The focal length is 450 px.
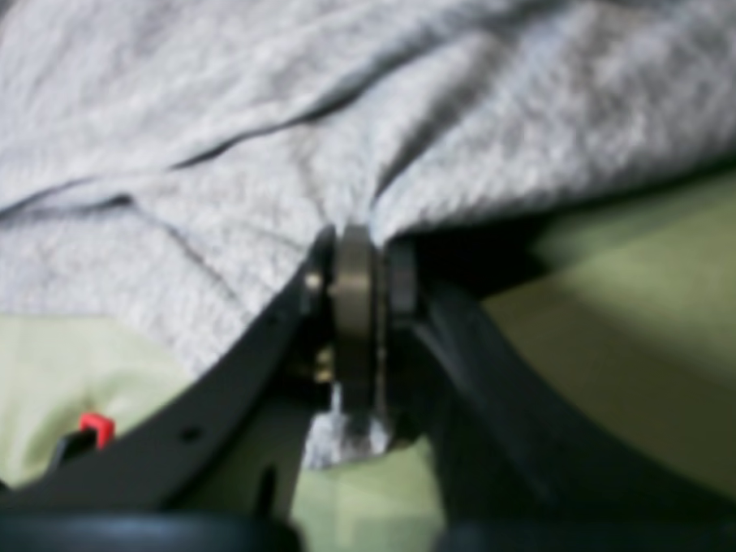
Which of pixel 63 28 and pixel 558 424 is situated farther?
pixel 63 28

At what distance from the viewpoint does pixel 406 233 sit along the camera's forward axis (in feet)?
0.33

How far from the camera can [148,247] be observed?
154mm

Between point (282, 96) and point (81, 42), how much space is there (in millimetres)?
128

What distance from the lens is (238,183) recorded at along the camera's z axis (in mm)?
134

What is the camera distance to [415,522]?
11.3 centimetres

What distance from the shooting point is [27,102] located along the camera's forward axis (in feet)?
0.67

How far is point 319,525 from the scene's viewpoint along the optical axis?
0.419ft

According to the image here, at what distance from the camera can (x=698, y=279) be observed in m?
0.08

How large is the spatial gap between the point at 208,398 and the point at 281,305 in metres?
0.03

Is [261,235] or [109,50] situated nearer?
[261,235]

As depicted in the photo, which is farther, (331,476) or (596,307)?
(331,476)

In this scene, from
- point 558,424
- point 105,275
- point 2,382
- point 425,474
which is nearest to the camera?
point 558,424

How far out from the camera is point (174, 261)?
0.15 m

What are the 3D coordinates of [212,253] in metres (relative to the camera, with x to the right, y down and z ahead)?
(-0.049, -0.007, 0.139)

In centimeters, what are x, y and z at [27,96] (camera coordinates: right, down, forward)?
(-15.8, -8.3, 20.6)

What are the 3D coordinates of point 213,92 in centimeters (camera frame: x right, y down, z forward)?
(-4.9, -5.8, 14.1)

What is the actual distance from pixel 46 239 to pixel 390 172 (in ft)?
0.54

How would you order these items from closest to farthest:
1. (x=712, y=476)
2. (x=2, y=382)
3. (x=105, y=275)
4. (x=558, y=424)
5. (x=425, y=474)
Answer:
(x=558, y=424) < (x=712, y=476) < (x=425, y=474) < (x=105, y=275) < (x=2, y=382)

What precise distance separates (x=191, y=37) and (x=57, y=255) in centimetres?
10.3

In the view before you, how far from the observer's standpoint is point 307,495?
0.13 m

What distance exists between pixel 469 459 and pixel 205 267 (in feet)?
0.34
